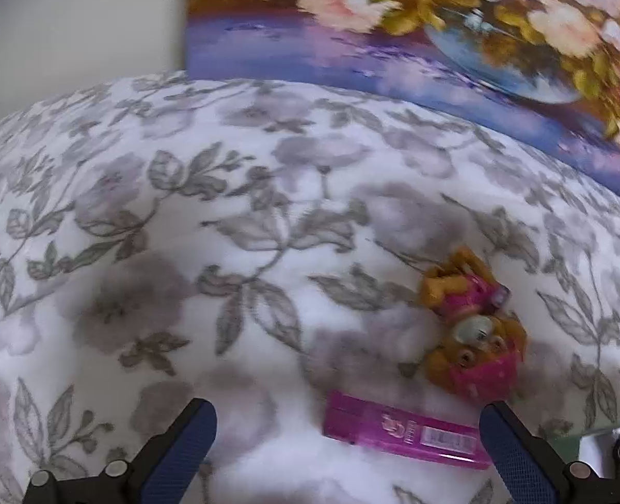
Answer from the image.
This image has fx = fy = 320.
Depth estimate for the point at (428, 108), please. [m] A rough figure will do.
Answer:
0.27 m
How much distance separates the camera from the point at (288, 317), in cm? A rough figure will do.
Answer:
14 cm
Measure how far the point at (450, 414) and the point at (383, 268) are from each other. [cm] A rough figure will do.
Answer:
8 cm
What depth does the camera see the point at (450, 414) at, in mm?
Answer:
119 mm
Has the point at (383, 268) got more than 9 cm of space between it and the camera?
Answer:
yes
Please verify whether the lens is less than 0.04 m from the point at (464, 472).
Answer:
no
